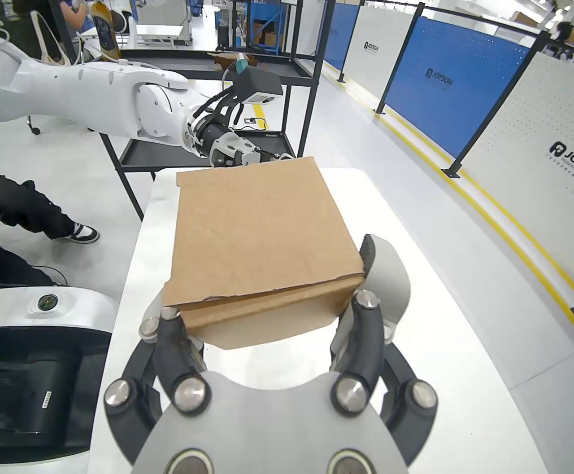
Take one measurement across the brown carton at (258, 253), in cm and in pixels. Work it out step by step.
Real size ≈ 8.0 cm
Edges: (172, 264), (353, 242)
Size in pixels = √((353 − 172)² + (264 − 242)²) = 182 px
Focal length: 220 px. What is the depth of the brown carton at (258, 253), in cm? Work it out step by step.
Distance from the camera = focal length × real size ÷ size in pixels = 220 × 8.0 ÷ 182 = 9.7 cm
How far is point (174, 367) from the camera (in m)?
0.07
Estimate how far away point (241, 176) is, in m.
0.12
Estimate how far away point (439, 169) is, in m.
2.07
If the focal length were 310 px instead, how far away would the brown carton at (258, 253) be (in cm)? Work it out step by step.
Distance from the camera = focal length × real size ÷ size in pixels = 310 × 8.0 ÷ 182 = 13.6 cm
